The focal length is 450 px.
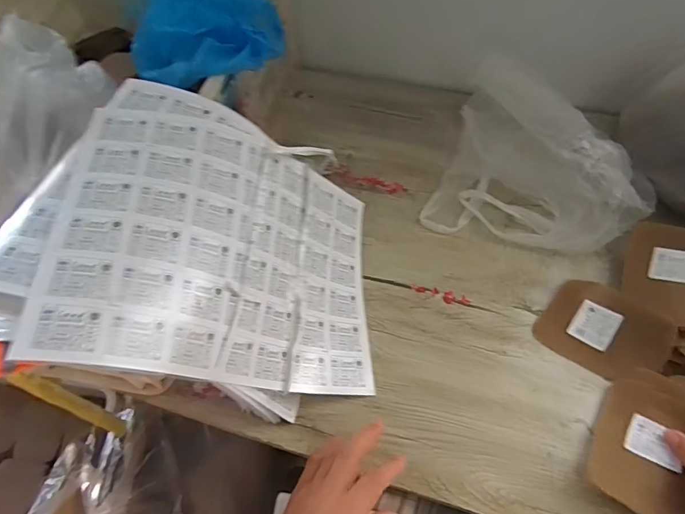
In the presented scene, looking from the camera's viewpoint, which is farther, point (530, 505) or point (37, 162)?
point (37, 162)

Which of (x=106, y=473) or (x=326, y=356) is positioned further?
(x=106, y=473)

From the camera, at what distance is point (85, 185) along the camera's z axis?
0.40 metres

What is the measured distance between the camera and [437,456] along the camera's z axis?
44.7 cm

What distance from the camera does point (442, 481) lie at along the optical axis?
433 mm

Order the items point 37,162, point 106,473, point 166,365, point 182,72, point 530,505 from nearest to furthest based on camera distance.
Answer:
point 166,365 → point 530,505 → point 37,162 → point 182,72 → point 106,473

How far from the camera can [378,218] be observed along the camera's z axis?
611 millimetres

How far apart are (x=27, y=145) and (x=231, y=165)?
0.20 meters

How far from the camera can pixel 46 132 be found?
47.7 centimetres

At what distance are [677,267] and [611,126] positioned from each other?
0.893ft

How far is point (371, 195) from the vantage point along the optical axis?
0.64m

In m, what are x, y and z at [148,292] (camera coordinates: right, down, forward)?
(-0.153, 0.028, 0.364)

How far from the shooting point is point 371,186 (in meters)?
0.66

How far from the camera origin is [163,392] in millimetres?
508

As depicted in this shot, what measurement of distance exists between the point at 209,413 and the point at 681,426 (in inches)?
18.65

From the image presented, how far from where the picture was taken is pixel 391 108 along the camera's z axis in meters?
0.76

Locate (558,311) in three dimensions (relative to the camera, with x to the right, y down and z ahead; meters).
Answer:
(0.250, 0.063, 0.517)

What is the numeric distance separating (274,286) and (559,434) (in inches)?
12.66

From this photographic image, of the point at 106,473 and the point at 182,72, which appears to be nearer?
the point at 182,72

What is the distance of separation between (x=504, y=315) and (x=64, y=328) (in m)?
0.43

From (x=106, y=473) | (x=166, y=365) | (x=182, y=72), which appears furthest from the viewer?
(x=106, y=473)

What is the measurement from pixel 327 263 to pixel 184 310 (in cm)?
19.9

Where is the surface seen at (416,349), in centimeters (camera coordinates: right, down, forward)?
(8.4, 10.6, 51.1)
